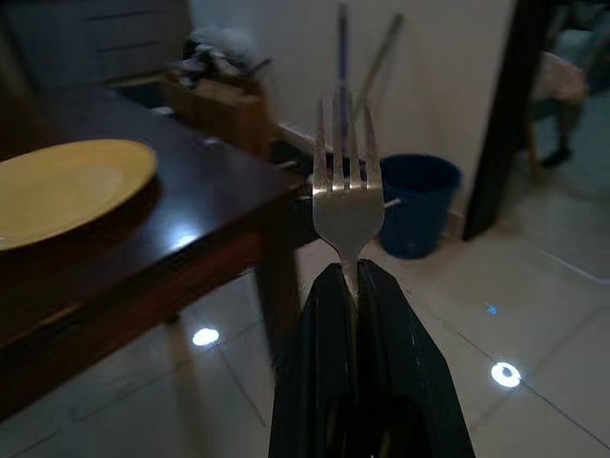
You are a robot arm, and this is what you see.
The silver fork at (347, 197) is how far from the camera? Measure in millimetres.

Around 120 mm.

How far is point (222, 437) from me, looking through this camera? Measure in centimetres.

Around 84 cm.

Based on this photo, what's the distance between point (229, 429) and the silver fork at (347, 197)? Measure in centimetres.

Around 88 cm.

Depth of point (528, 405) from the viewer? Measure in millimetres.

Around 855 mm.

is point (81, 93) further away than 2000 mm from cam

No.

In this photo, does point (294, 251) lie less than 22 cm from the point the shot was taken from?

No.

